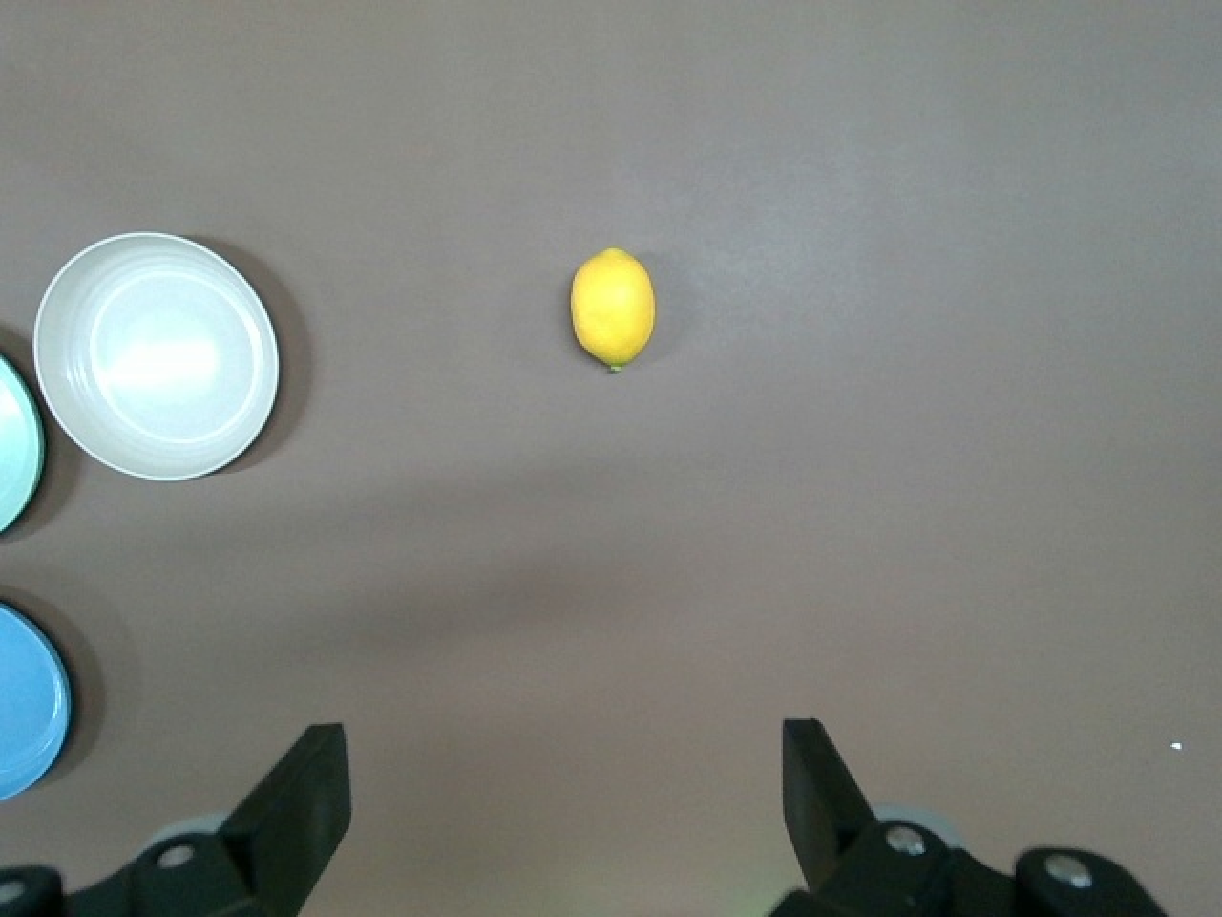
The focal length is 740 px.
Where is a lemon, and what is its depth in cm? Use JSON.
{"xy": [613, 308], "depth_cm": 54.8}
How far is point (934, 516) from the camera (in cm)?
62.3
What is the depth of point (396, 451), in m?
0.625
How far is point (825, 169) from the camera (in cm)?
58.6
